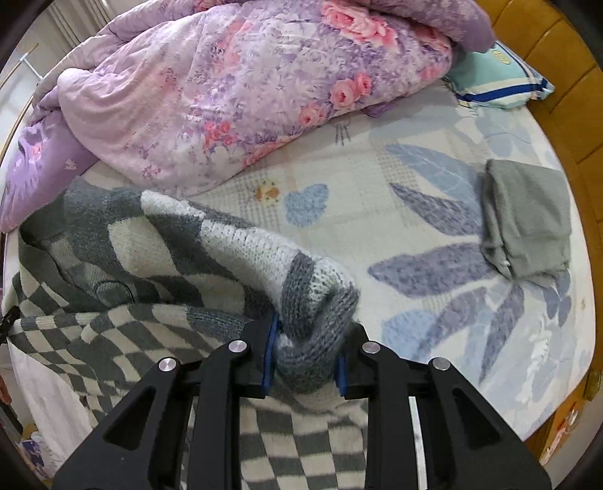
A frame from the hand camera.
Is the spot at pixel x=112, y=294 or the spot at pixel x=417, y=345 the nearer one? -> The spot at pixel x=112, y=294
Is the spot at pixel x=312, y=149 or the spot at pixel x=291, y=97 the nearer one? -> The spot at pixel x=291, y=97
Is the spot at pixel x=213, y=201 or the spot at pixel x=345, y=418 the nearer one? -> The spot at pixel x=345, y=418
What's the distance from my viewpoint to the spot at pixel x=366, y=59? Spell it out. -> Twenty-three centimetres
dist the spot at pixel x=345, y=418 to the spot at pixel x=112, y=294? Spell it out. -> Thirty centimetres
